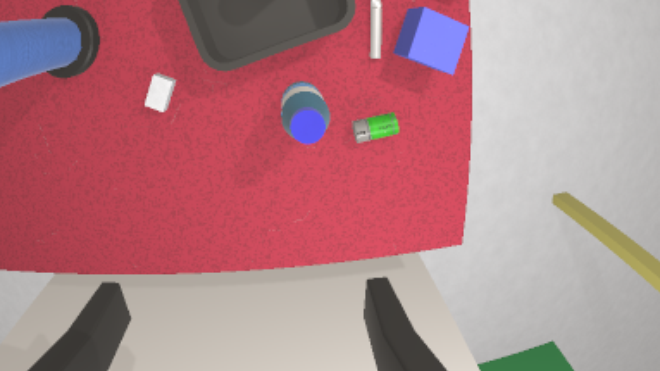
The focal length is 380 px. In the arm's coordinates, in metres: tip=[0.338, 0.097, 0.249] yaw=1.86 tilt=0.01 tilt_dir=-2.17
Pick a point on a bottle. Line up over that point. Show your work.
Bottle: at (305, 118)
Going straight down, the gripper lands at: (271, 102)
Error right in the image ~ 0.033 m
Error up in the image ~ 0.008 m, ignoring height (the point only appears below the landing spot because of the viewpoint)
Image right, in the arm's axes = (cos(yaw), sin(yaw)) = (cos(1.86), sin(1.86)) = (-0.285, 0.958)
Image up, in the arm's axes = (-sin(yaw), cos(yaw)) = (-0.958, -0.285)
Move = error right * image right + error up * image up = 0.033 * (-0.285, 0.958) + 0.008 * (-0.958, -0.285) = (-0.017, 0.029) m
Goal = tip + move = (0.338, 0.097) + (-0.017, 0.029) = (0.321, 0.126) m
Length of the move = sqrt((-0.017)**2 + 0.029**2) = 0.034 m
Lined up already (within 0.02 m)? 0.034 >= 0.02, so no
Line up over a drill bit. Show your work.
Drill bit: at (374, 4)
Going straight down, the gripper lands at: (271, 102)
Error right in the image ~ 0.120 m
Error up in the image ~ 0.109 m
Image right, in the arm's axes = (cos(yaw), sin(yaw)) = (cos(1.86), sin(1.86)) = (-0.285, 0.958)
Image up, in the arm's axes = (-sin(yaw), cos(yaw)) = (-0.958, -0.285)
Move = error right * image right + error up * image up = 0.120 * (-0.285, 0.958) + 0.109 * (-0.958, -0.285) = (-0.139, 0.084) m
Goal = tip + move = (0.338, 0.097) + (-0.139, 0.084) = (0.199, 0.181) m
Length of the move = sqrt((-0.139)**2 + 0.084**2) = 0.162 m
Lined up already (within 0.02 m)? 0.162 >= 0.02, so no
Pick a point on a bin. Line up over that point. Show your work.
Bin: at (257, 11)
Going straight down, the gripper lands at: (271, 102)
Error right in the image ~ -0.010 m
Error up in the image ~ 0.105 m
Image right, in the arm's axes = (cos(yaw), sin(yaw)) = (cos(1.86), sin(1.86)) = (-0.285, 0.958)
Image up, in the arm's axes = (-sin(yaw), cos(yaw)) = (-0.958, -0.285)
Move = error right * image right + error up * image up = -0.010 * (-0.285, 0.958) + 0.105 * (-0.958, -0.285) = (-0.098, -0.040) m
Goal = tip + move = (0.338, 0.097) + (-0.098, -0.040) = (0.240, 0.057) m
Length of the move = sqrt((-0.098)**2 + (-0.040)**2) = 0.106 m
Lined up already (within 0.02 m)? 0.106 >= 0.02, so no
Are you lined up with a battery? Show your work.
Battery: at (374, 126)
Going straight down, the gripper lands at: (271, 102)
Error right in the image ~ 0.115 m
Error up in the image ~ -0.028 m
Image right, in the arm's axes = (cos(yaw), sin(yaw)) = (cos(1.86), sin(1.86)) = (-0.285, 0.958)
Image up, in the arm's axes = (-sin(yaw), cos(yaw)) = (-0.958, -0.285)
Move = error right * image right + error up * image up = 0.115 * (-0.285, 0.958) + (-0.028) * (-0.958, -0.285) = (-0.006, 0.118) m
Goal = tip + move = (0.338, 0.097) + (-0.006, 0.118) = (0.332, 0.215) m
Length of the move = sqrt((-0.006)**2 + 0.118**2) = 0.118 m
Lined up (within 0.02 m)? 0.118 >= 0.02, so no
